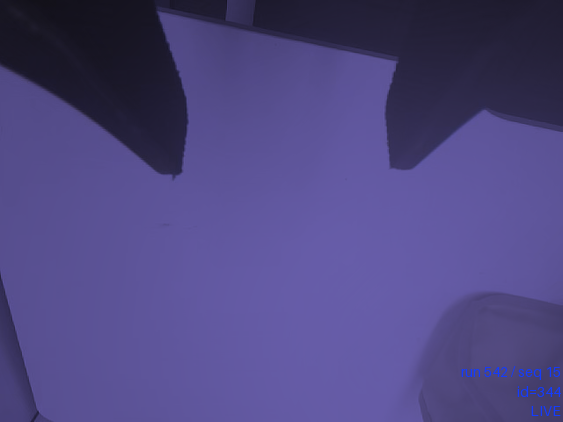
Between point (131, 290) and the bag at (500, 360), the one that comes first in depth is the bag at (500, 360).
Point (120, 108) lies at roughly 85 mm from the camera.
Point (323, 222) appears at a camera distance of 394 mm.
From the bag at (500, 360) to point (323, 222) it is 199 mm.
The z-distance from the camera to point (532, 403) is 359 mm.
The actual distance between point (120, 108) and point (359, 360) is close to 460 mm.
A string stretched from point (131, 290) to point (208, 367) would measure 138 mm.
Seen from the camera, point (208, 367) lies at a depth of 523 mm.
